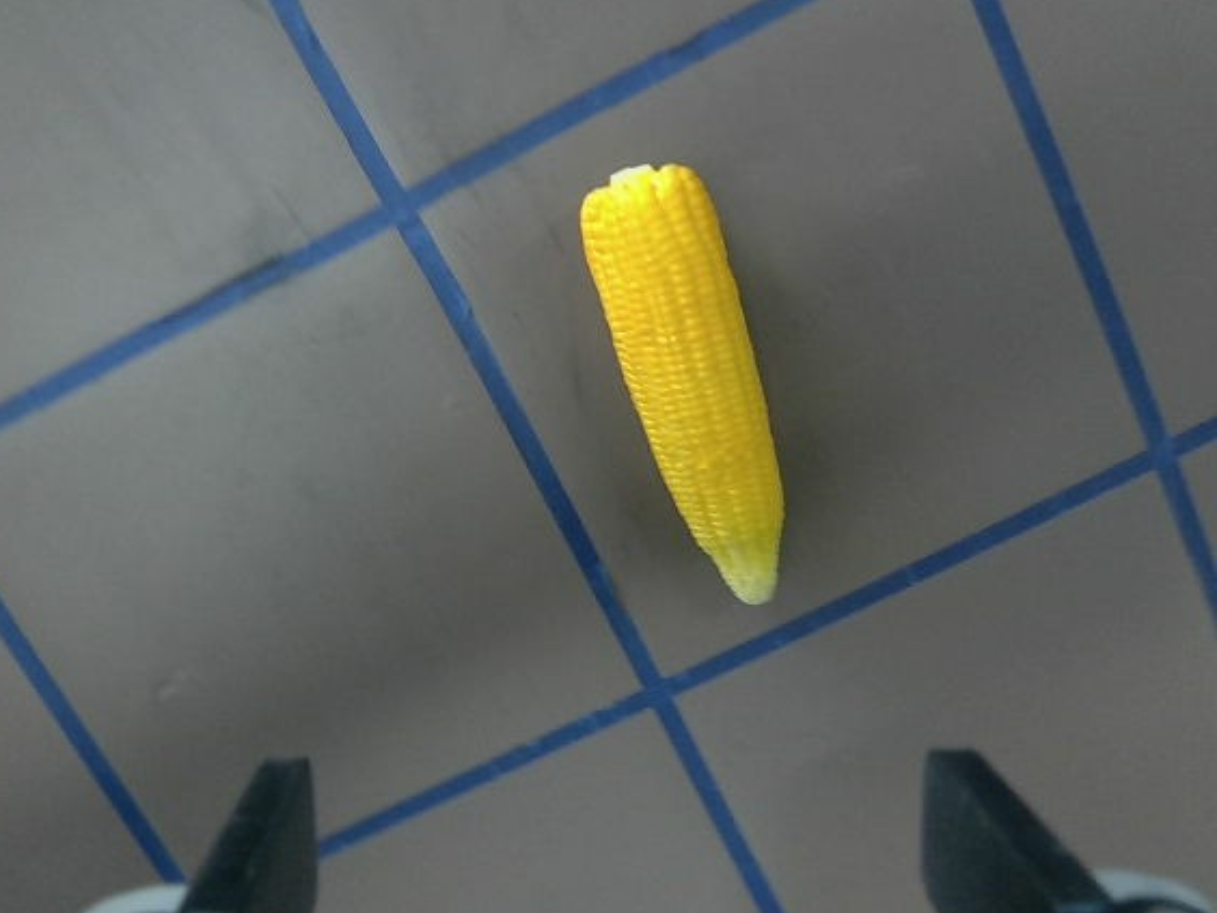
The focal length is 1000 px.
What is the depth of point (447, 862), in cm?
46.1
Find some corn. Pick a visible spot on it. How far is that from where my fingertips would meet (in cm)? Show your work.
Where the fingertips would meet: at (609, 778), depth ≈ 16.0 cm
Corn: at (652, 238), depth ≈ 35.7 cm
Ahead = object depth − fingertip depth = 35.7 − 16.0 = 19.7 cm
Right of the fingertips ≈ 3.0 cm
Down from the fingertips ≈ -12.1 cm
Total distance = √(ahead² + right² + down²) = √(19.7² + 3.0² + (-12.1)²) = 23.3 cm
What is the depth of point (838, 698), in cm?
44.6
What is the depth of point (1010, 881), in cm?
11.7
